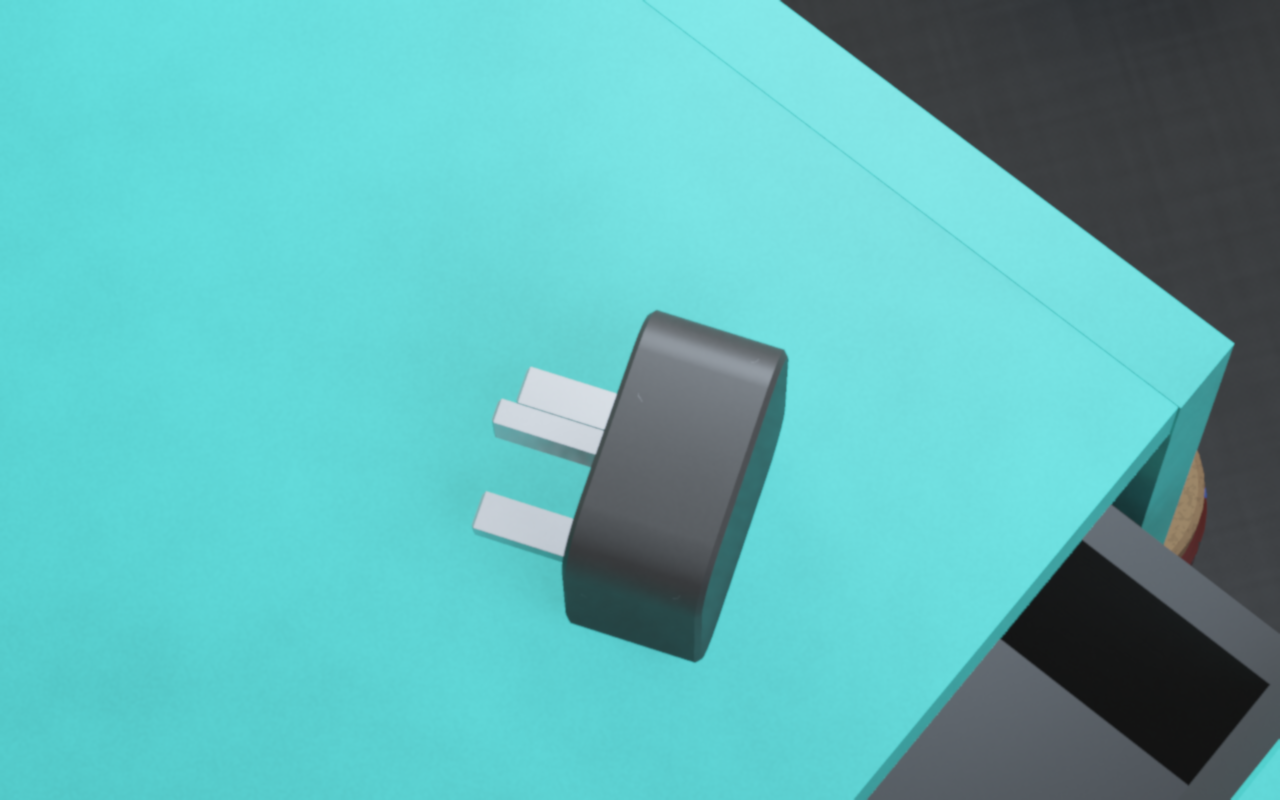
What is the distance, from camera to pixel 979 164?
77.7 cm

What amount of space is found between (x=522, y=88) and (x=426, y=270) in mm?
36

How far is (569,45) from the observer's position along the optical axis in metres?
0.785

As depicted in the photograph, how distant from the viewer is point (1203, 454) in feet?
4.790

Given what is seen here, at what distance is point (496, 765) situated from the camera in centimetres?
74.7

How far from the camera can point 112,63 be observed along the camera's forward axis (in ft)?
2.573

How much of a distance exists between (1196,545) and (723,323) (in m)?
0.563

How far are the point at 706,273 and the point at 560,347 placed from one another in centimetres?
2.7

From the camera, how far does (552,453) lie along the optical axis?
2.409 feet

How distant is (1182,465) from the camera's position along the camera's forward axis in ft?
2.688

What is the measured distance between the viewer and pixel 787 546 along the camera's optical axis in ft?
2.484

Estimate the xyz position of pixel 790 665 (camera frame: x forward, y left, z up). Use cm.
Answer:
(75.1, -2.4, -4.3)

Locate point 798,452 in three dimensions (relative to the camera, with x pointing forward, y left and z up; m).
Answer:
(0.762, -0.026, -0.009)

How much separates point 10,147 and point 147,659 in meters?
0.092

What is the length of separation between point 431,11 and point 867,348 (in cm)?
9.4

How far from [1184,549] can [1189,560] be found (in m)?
0.013

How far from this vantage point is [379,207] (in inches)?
30.55

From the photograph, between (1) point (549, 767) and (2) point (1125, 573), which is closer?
(1) point (549, 767)

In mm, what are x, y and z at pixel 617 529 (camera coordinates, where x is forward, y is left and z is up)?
(712, 3, -20)
